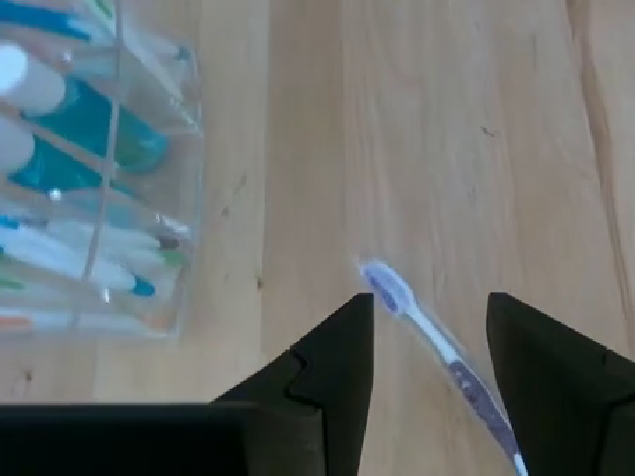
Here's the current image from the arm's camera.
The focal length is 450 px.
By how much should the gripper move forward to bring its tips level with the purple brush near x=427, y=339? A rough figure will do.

10 cm

